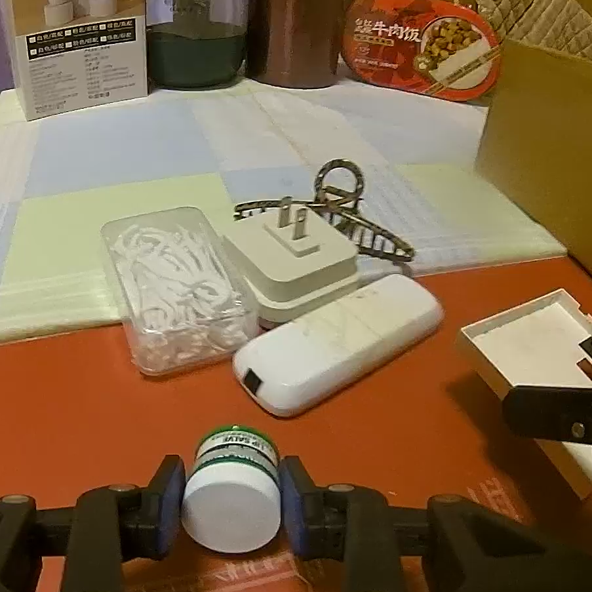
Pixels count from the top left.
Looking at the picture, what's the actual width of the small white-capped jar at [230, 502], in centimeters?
2.7 cm.
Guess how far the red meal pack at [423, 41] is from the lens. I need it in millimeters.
476 mm.
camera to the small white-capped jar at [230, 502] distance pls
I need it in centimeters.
13.3 cm.
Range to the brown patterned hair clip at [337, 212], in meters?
0.273 m.
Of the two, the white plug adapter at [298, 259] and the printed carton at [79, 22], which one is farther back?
The printed carton.
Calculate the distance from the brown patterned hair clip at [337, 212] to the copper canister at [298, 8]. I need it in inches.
12.7 in.
